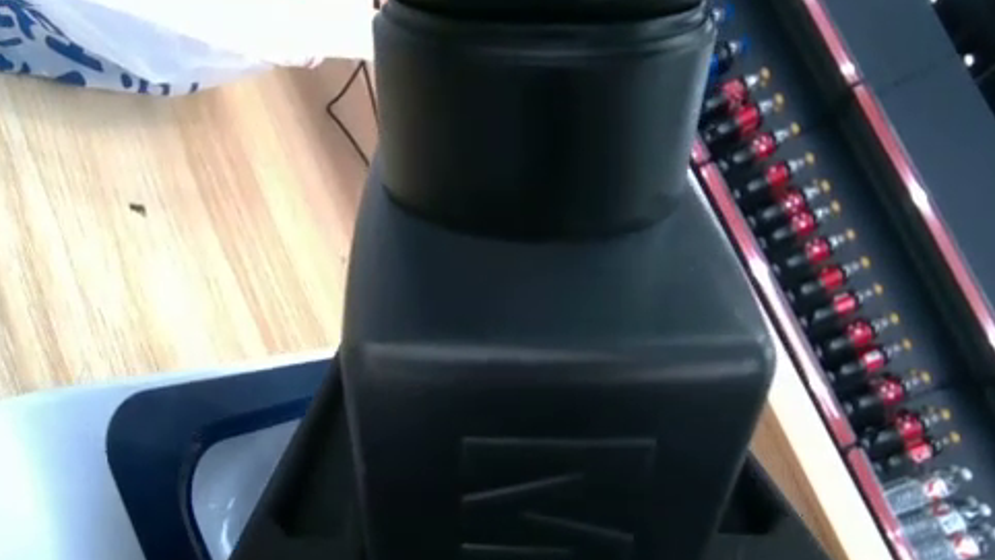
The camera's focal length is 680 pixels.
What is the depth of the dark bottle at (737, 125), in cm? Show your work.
True span ~ 26.0 cm
Endpoints: (706, 144), (784, 97)
Span in pixels = sqrt((784 - 706)**2 + (144 - 97)**2) = 91 px
Distance from the camera = focal length * true span / span in pixels = 680 * 26.0 / 91 = 194.3 cm
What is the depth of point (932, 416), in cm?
191.7
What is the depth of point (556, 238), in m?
0.064
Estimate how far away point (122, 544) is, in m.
0.100
